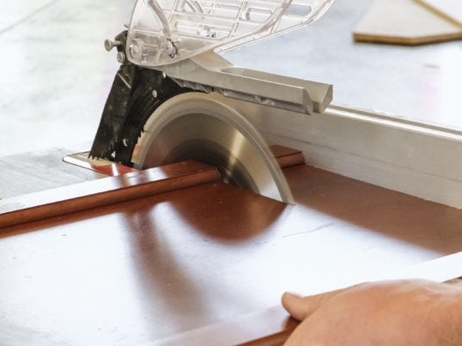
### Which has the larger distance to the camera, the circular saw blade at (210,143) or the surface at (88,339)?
Looks like the circular saw blade at (210,143).

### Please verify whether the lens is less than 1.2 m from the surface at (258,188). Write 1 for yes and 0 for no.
0

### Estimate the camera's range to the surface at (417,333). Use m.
1.206 m.

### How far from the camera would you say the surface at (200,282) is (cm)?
The depth is 140.9 cm.

